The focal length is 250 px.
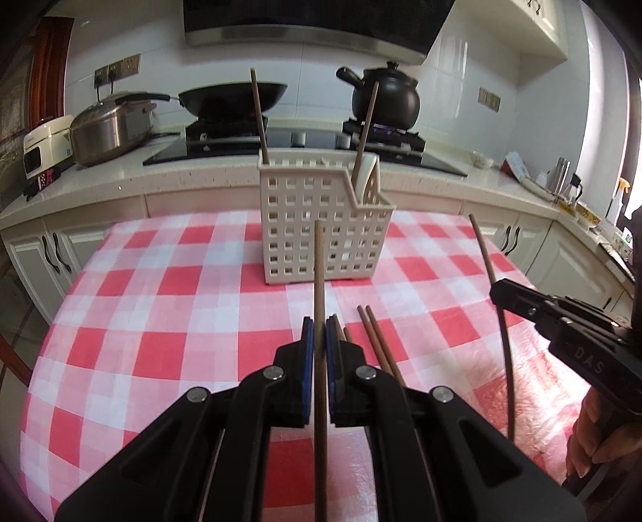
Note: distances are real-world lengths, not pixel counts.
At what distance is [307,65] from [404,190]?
69.9 cm

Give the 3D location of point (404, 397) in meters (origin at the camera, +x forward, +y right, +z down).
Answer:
(0.067, 0.027, 0.042)

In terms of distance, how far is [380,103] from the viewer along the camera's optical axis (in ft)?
1.865

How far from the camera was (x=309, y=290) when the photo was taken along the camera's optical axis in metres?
0.300

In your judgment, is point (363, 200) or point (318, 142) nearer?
point (363, 200)

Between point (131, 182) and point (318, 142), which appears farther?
point (318, 142)

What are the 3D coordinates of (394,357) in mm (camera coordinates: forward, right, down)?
(231, 75, 95)

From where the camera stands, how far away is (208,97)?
0.450 metres

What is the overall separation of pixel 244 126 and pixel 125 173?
0.319m

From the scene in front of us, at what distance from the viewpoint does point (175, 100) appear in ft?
2.291

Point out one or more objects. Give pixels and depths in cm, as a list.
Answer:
- black clay pot (385,94): 55.0 cm
- white slotted utensil basket (290,226): 25.3 cm
- red-and-white checked tablecloth (161,301): 25.4 cm
- black wok (233,96): 46.5 cm
- white spoon (363,185): 29.5 cm
- brown chopstick (320,281): 15.1 cm

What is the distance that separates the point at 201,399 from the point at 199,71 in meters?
1.063

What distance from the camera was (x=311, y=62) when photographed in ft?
2.364

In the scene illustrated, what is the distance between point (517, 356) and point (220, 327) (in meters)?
0.363

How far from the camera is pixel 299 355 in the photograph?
9.2 cm

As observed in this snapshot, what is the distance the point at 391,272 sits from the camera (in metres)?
0.343

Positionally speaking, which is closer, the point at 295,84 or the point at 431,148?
the point at 295,84

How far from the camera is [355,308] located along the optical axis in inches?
11.08
